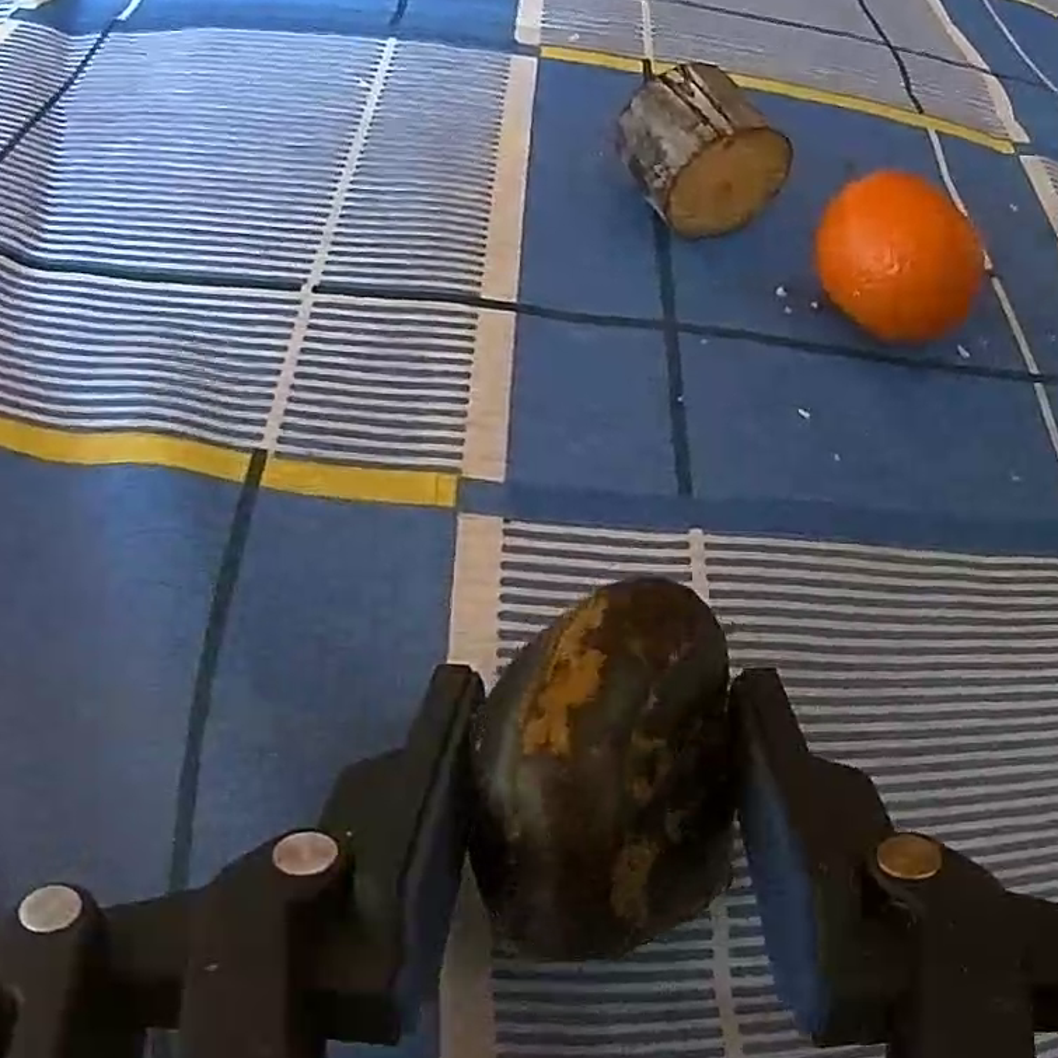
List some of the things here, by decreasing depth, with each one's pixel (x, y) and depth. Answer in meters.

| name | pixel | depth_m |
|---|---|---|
| wooden log piece | [704, 156] | 0.179 |
| orange fruit | [894, 254] | 0.170 |

